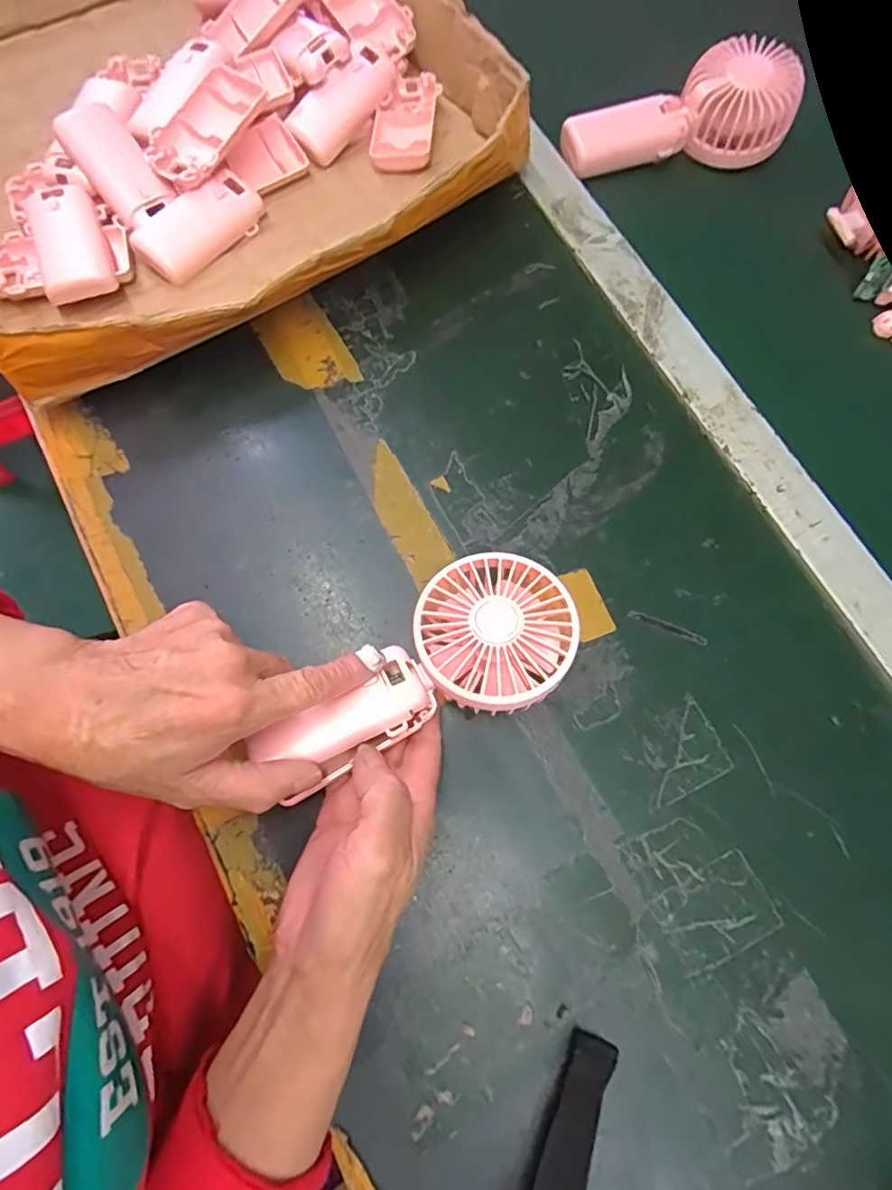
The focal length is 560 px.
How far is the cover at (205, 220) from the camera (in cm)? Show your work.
Opposite edges: (146, 264), (250, 188)
Real size ≈ 9.2 cm
Size in the image = √((250 − 146)² + (264 − 188)²) = 129 px
Distance = focal length × real size ÷ size in the image = 560 × 9.2 ÷ 129 = 39.9 cm
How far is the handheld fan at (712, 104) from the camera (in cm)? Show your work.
Opposite edges: (579, 178), (802, 64)
Real size ≈ 19.3 cm
Size in the image = √((802 − 579)² + (178 − 64)²) = 250 px
Distance = focal length × real size ÷ size in the image = 560 × 19.3 ÷ 250 = 43.2 cm
